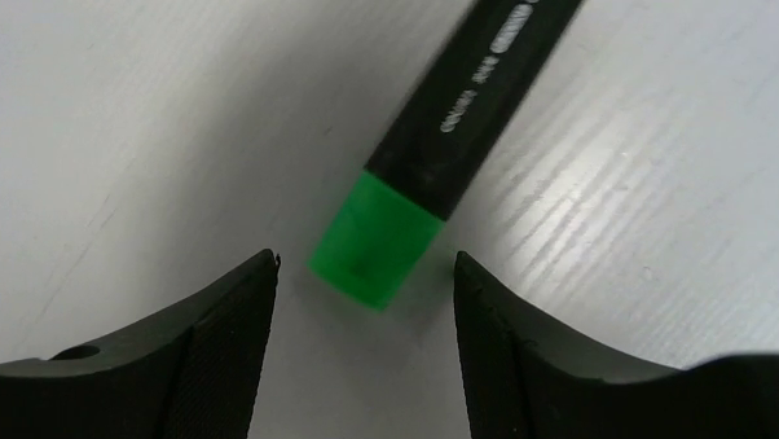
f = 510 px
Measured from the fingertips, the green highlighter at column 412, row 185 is 3 cm away.
